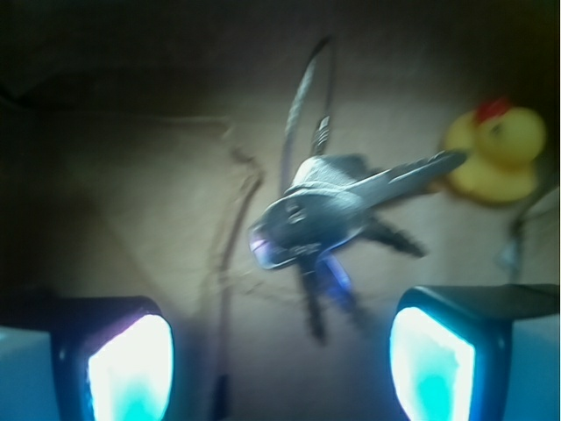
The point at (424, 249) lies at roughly 9.6 centimeters from the camera.
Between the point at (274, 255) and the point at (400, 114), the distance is 6.9 centimeters.
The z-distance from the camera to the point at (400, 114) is 10.4 centimeters.
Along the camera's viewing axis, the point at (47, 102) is 10.5 centimeters out.
